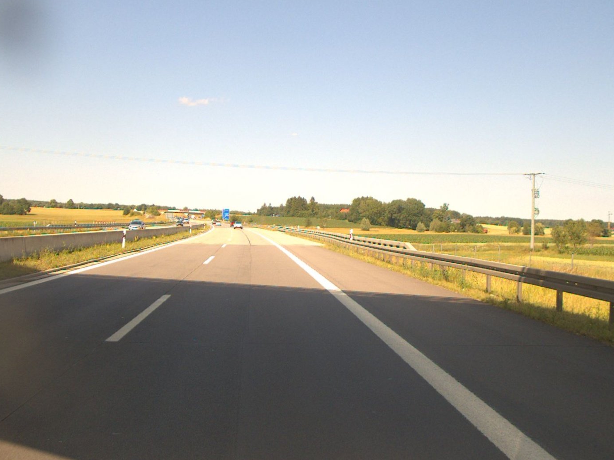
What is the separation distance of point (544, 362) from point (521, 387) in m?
1.45

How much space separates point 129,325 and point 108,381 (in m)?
3.79

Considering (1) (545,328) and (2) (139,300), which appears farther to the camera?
(2) (139,300)

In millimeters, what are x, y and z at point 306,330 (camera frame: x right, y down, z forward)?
(-9, 1398, 10490)

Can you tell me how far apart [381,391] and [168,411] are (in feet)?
6.50

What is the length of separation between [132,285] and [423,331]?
9129mm

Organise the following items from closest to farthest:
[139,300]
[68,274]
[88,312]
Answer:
[88,312]
[139,300]
[68,274]

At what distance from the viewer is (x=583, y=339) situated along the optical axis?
32.7ft

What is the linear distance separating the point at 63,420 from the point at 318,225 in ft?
231

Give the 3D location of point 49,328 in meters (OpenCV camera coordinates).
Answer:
(-3.74, 1.37, 10.25)

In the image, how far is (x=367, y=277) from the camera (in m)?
20.9

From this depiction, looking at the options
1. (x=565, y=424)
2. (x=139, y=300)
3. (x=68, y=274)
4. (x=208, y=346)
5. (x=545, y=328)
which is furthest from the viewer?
(x=68, y=274)

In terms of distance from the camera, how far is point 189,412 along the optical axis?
18.9ft

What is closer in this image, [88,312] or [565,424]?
[565,424]

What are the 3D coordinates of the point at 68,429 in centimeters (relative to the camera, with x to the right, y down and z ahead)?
(-178, 143, 529)

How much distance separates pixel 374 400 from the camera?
6.20 m

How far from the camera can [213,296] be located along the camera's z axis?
15.0 meters

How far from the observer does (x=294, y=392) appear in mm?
6521

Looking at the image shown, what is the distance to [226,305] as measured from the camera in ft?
44.1

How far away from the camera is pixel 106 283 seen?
59.1ft

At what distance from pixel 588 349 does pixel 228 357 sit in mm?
4432

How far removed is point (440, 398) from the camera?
6487mm

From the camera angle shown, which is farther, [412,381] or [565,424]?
[412,381]
